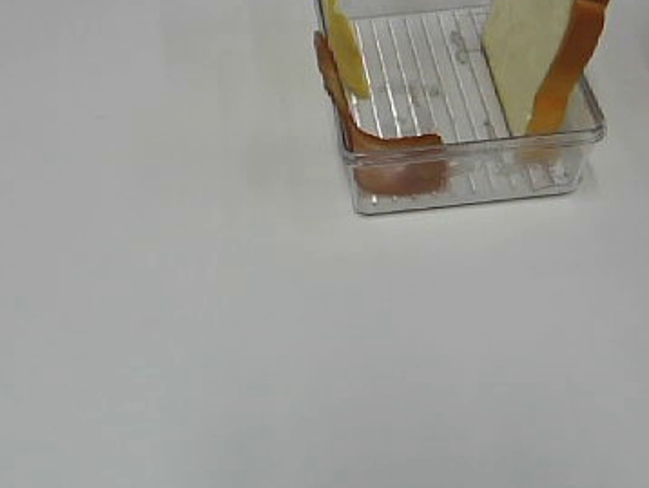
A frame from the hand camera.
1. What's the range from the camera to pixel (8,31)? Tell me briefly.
59.8 cm.
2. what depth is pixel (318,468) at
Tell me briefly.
That's 38.4 cm.
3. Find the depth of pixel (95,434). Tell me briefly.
It's about 40.0 cm away.
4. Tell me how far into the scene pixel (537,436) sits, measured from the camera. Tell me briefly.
About 39.1 cm from the camera.
